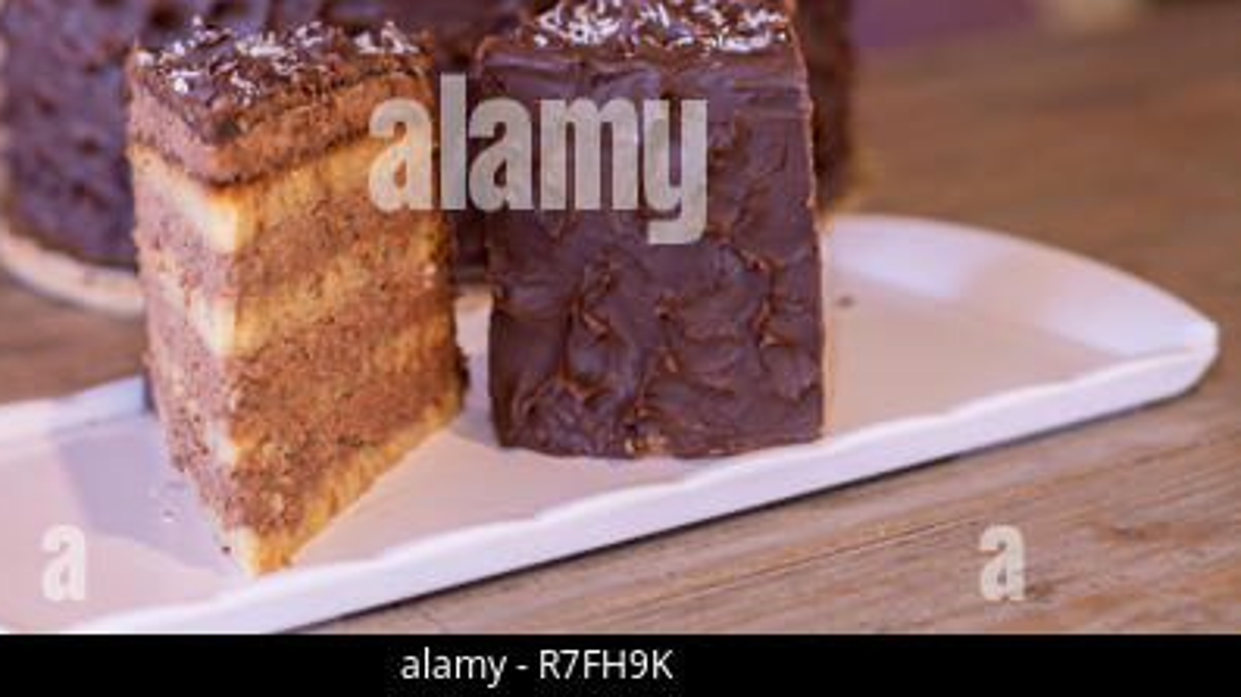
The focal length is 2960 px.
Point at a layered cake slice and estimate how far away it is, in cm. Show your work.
Location: (286, 276)
Edges: (261, 32), (286, 564)
Size in pixels = sqrt((286 - 261)**2 + (564 - 32)**2) = 533 px
Physical size ~ 12.4 cm
Distance = focal length * physical size / size in pixels = 2960 * 12.4 / 533 = 68.9 cm
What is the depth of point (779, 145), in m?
0.694
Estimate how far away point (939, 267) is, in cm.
82.4
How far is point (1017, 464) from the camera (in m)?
0.708
